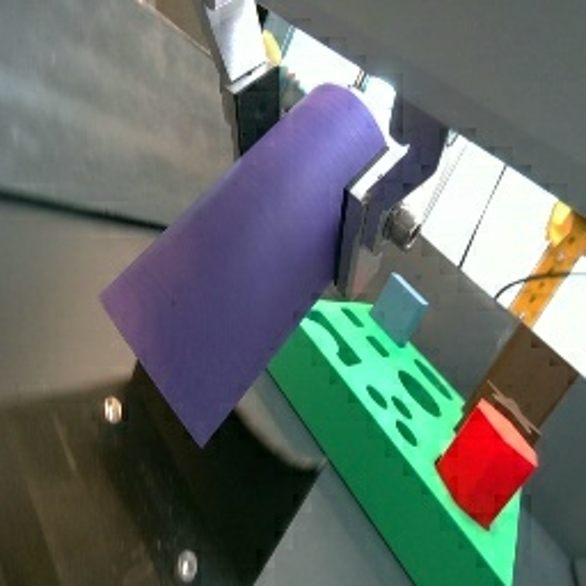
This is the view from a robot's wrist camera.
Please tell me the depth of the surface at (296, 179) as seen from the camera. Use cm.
About 11.5cm from the camera.
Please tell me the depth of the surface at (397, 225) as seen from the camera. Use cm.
About 11.0cm from the camera.
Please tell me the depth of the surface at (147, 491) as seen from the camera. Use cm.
About 18.1cm from the camera.
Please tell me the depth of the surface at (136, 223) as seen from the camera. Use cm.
About 38.5cm from the camera.
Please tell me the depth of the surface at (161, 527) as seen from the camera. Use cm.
About 17.2cm from the camera.
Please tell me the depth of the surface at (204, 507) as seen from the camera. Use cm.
About 18.9cm from the camera.
